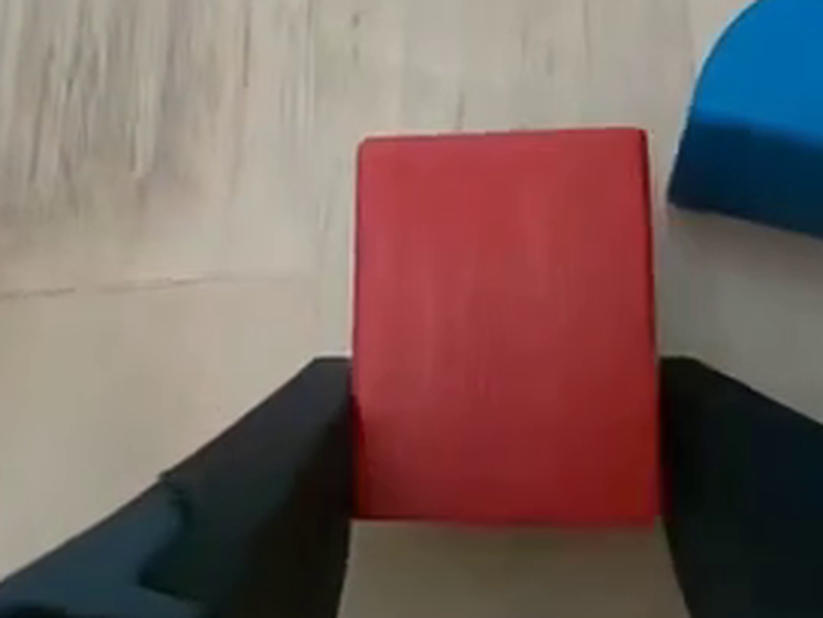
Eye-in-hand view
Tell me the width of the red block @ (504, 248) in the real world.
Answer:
Roughly 2.8 centimetres.
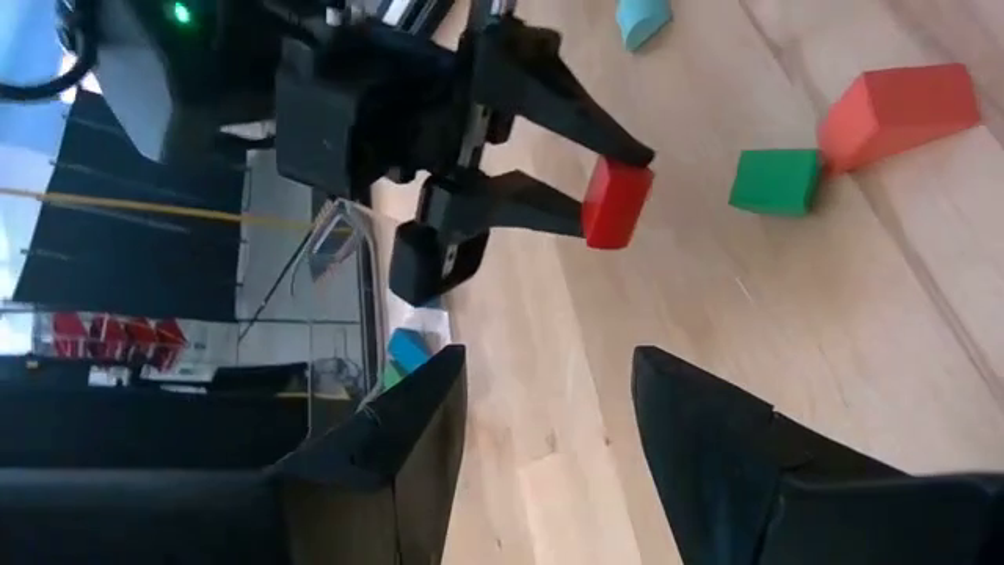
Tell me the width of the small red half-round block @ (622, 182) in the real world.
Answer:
Roughly 2.4 centimetres.
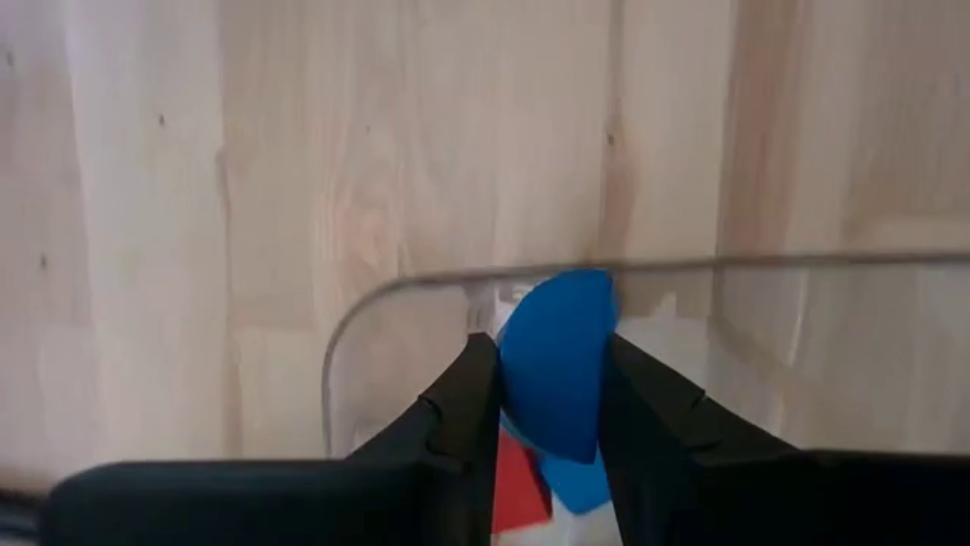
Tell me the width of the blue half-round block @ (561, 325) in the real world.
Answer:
Roughly 1.9 centimetres.
